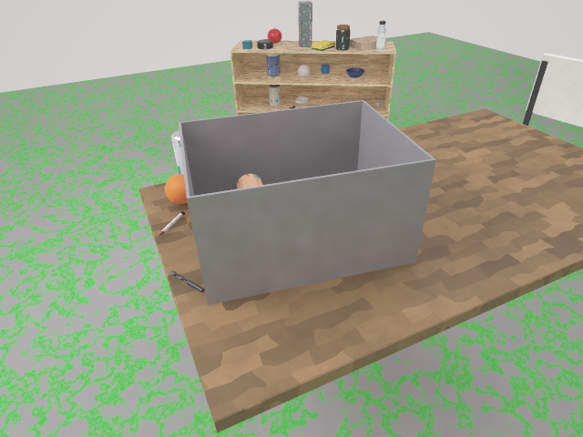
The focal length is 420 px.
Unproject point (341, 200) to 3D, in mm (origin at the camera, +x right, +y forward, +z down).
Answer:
(80, 674, -29)

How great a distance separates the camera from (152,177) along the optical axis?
2798 millimetres

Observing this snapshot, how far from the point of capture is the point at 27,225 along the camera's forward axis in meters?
2.38

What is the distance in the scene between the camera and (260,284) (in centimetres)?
73.1

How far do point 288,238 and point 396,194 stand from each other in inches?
7.70

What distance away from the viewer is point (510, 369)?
154.0cm

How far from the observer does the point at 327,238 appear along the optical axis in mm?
711

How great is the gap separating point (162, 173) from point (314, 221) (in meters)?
2.37

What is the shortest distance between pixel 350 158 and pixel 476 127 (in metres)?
0.58

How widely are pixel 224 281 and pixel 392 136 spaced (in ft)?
1.37

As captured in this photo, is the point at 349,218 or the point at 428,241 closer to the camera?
the point at 349,218

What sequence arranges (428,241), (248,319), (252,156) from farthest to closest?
(252,156), (428,241), (248,319)

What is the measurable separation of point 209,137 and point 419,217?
1.475 feet

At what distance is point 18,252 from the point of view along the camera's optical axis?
217.7 cm

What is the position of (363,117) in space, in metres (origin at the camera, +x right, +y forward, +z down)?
(0.159, 0.924, -0.223)

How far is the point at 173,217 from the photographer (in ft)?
3.12

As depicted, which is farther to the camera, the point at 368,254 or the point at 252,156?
the point at 252,156

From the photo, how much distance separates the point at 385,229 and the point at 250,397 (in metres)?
0.36

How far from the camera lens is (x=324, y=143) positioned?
0.94 metres

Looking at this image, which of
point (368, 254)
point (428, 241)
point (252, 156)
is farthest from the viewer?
point (252, 156)

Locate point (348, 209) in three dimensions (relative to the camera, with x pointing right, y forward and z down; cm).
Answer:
(9.4, 68.8, -1.4)

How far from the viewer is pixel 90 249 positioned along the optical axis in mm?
2181

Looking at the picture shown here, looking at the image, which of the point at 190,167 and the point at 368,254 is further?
the point at 190,167
